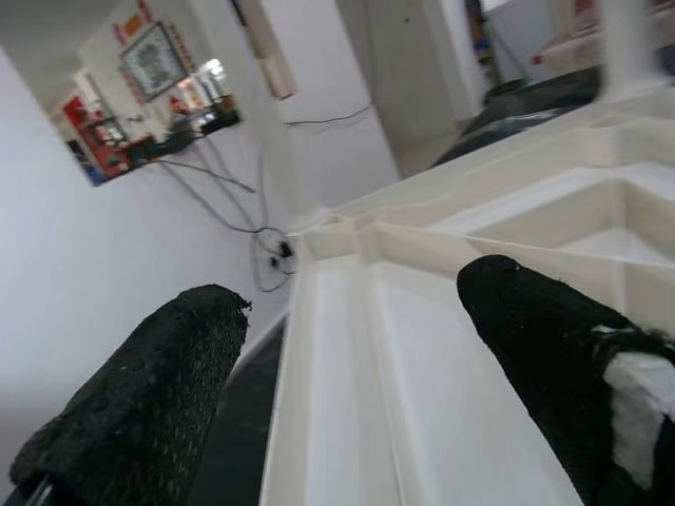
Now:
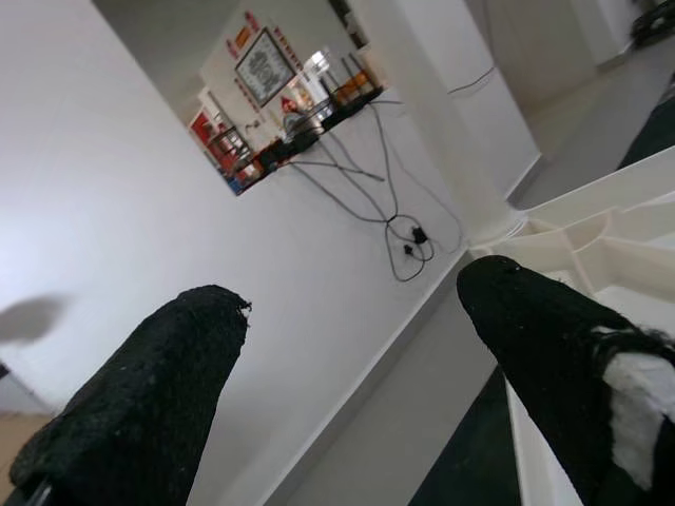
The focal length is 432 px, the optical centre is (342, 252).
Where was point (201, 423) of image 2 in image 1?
on the gripper
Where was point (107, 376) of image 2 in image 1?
on the gripper
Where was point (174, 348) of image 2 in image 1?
on the gripper
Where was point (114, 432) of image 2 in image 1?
on the gripper
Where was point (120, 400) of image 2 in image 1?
on the gripper
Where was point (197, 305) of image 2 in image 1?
on the gripper
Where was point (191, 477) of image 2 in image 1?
on the gripper
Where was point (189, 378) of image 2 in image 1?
on the gripper
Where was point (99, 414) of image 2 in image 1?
on the gripper
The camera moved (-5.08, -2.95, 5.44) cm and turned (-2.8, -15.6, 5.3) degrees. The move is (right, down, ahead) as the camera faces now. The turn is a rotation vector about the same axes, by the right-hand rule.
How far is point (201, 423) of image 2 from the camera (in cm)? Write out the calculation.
Match in image 1: it moves with the camera, so can't triangulate
Estimated depth ≈ 7.7 cm
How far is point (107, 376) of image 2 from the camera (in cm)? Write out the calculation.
Match in image 1: it moves with the camera, so can't triangulate
Estimated depth ≈ 6.4 cm
